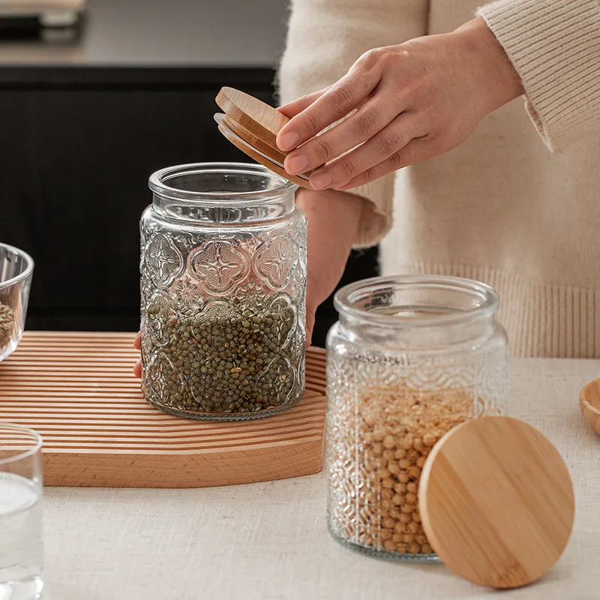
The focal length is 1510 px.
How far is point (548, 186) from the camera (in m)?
1.248
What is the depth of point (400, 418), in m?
0.788
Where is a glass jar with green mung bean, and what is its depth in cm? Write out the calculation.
Pixel: (223, 293)
Opposite edges: (221, 165), (223, 419)
Size in pixels = sqrt((223 - 221)^2 + (419 - 165)^2) = 254 px
Real size: about 16.0 cm
Distance = focal length * real size / size in pixels = 1510 * 16.0 / 254 = 95.1 cm
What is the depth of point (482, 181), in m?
1.278
